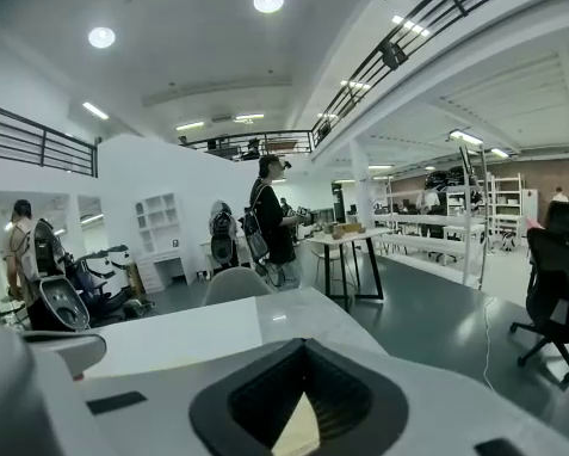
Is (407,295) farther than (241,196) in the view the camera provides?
No

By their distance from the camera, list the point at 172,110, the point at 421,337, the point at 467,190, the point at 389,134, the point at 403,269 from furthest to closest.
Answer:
the point at 172,110 > the point at 389,134 > the point at 403,269 > the point at 467,190 > the point at 421,337

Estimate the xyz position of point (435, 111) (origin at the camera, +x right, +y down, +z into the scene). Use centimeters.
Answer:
(236.3, -199.1, 213.0)

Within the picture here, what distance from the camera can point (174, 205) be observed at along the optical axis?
11.774 ft

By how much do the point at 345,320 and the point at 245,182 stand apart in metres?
3.952

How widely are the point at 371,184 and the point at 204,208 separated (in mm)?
3504

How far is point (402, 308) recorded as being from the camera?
1452 millimetres

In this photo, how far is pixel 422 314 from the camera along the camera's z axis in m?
1.274

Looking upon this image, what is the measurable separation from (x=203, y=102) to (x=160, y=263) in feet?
20.671

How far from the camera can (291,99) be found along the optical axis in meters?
6.726

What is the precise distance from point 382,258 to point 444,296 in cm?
173.5

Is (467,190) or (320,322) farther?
(467,190)

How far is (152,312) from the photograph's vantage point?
2315 mm

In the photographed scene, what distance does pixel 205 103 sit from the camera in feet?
20.799

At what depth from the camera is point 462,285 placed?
1473mm

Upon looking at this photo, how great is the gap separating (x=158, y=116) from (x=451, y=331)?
10.105m

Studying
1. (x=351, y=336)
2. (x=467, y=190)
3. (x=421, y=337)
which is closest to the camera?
(x=351, y=336)

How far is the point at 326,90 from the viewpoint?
222.39 inches

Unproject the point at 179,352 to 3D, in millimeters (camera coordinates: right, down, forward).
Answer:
(-300, 332, 399)

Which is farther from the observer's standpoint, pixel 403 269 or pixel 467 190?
pixel 403 269

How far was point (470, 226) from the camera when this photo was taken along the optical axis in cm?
140.4

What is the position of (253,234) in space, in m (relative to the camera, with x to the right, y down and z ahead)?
(-0.258, 0.052, 1.502)

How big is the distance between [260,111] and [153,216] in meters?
6.477
